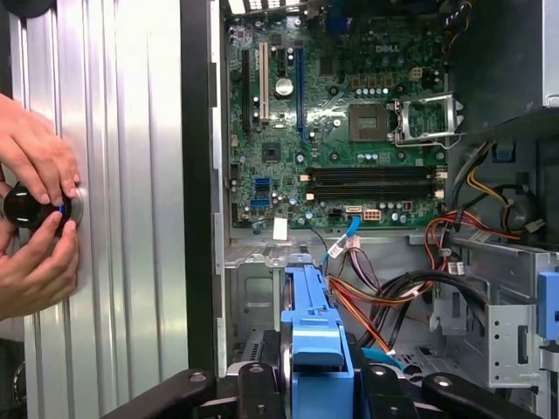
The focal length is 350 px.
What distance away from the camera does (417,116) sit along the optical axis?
0.387 m

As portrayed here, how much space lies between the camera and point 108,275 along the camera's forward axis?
1.385 feet

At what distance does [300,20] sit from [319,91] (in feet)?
0.271

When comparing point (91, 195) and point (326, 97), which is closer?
point (326, 97)

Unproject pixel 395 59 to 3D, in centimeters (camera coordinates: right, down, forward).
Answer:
(13.0, -17.3, 38.6)

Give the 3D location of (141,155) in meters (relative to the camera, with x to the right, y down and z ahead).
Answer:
(-0.167, -0.070, 0.418)

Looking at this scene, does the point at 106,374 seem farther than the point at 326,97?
Yes

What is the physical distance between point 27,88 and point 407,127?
457 millimetres

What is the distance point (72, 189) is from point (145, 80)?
0.515 ft

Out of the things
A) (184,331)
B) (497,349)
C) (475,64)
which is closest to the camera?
(497,349)

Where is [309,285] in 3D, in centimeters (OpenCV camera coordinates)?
(1.7, 4.0, 19.3)

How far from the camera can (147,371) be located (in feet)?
1.384

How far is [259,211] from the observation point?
39.4cm

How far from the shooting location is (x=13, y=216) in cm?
37.7

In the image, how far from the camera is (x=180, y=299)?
16.50 inches

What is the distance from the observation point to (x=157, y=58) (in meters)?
0.415

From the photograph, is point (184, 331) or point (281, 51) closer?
point (281, 51)

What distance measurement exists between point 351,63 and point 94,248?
1.236ft

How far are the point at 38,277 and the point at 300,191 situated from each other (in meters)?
0.304

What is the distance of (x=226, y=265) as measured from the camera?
0.263 meters

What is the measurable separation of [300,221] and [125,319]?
9.77 inches

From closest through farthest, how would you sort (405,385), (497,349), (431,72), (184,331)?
(405,385) → (497,349) → (431,72) → (184,331)

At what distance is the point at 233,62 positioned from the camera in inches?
15.47
